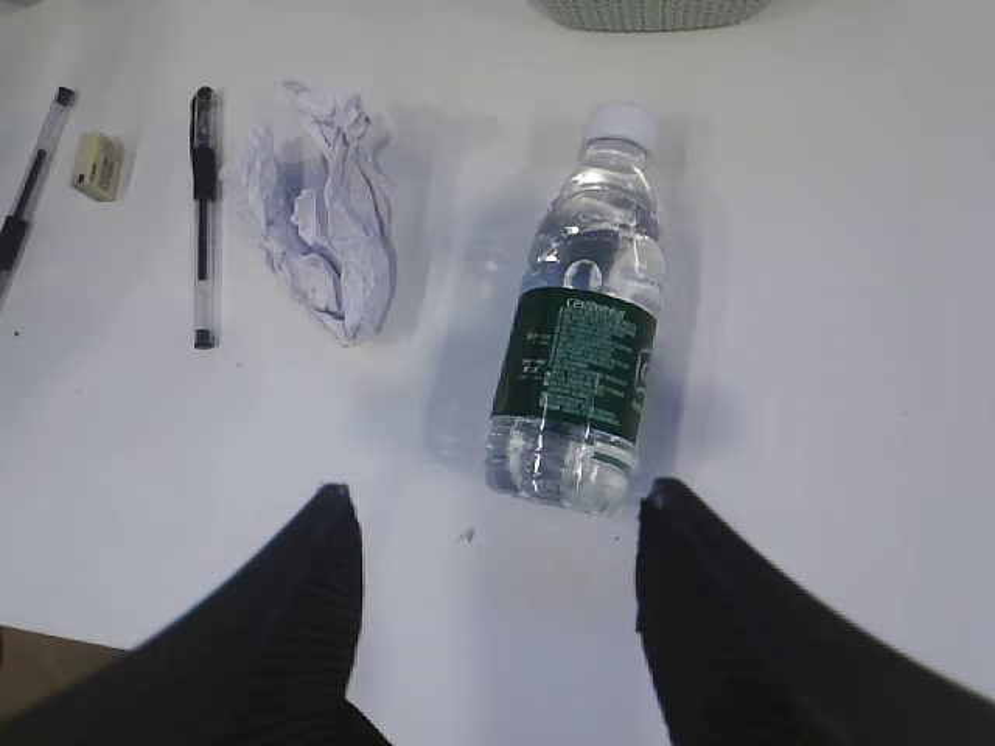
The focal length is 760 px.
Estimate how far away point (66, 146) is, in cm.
44.5
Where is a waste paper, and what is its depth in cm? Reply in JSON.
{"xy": [330, 212], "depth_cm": 34.3}
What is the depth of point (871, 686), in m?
0.067
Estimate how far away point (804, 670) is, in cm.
7.0
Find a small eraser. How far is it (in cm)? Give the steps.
Pixel: (98, 163)
Edge pixels: (96, 201), (109, 135)
Size in pixels = √((109 − 96)² + (201 − 135)²) = 67 px
Real size ≈ 3.7 cm
Depth = focal length × real size ÷ size in pixels = 760 × 3.7 ÷ 67 = 42.0 cm
